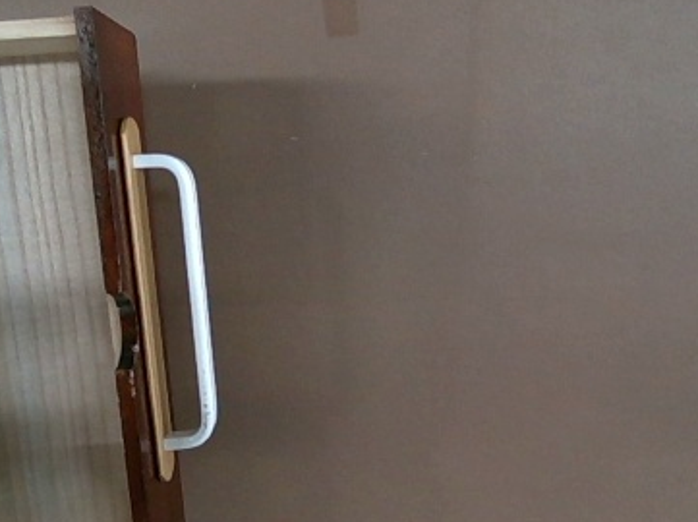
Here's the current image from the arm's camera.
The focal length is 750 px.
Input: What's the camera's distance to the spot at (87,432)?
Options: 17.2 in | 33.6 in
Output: 17.2 in
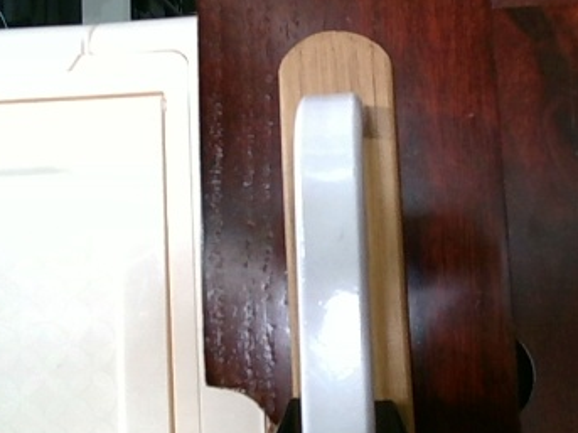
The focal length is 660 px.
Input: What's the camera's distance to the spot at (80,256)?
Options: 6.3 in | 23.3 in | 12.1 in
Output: 12.1 in
